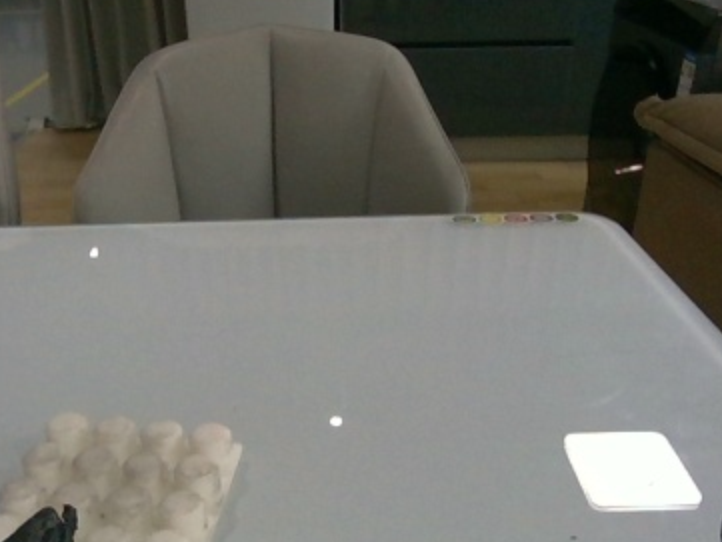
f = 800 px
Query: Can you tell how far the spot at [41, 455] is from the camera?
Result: 0.48 meters.
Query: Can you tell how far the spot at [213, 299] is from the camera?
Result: 0.73 meters.
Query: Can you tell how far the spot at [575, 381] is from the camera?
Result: 0.61 meters.
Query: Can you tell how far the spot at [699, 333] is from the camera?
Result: 0.68 meters.
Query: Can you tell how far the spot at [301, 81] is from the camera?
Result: 1.04 meters.
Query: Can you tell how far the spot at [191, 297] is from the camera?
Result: 0.73 meters.
